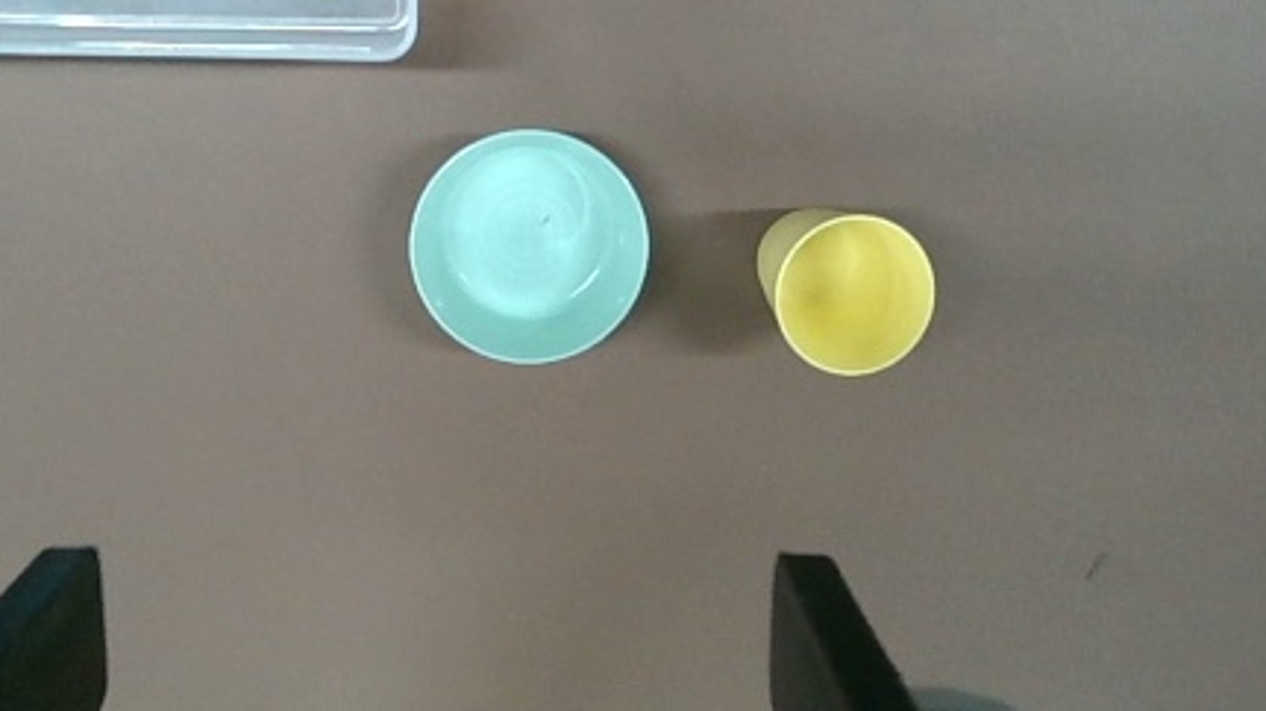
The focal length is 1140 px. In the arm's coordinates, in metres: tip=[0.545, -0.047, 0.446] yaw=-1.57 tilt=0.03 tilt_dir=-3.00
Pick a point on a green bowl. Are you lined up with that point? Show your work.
Green bowl: at (530, 239)
Going straight down, the gripper lands at: (486, 213)
Offset right in the picture: about 0.023 m
Offset up in the picture: about -0.014 m
Picture right, in the arm's axes = (cos(yaw), sin(yaw)) = (cos(-1.57), sin(-1.57)) = (0.001, -1.000)
Picture up, in the arm's axes = (-sin(yaw), cos(yaw)) = (1.000, 0.001)
Move = offset right * picture right + offset up * picture up = 0.023 * (0.001, -1.000) + (-0.014) * (1.000, 0.001) = (-0.014, -0.023) m
Goal = tip + move = (0.545, -0.047) + (-0.014, -0.023) = (0.531, -0.070) m
Distance to move = sqrt((-0.014)^2 + (-0.023)^2) = 0.027 m
Lined up (within 0.02 m)? 0.027 >= 0.02, so no
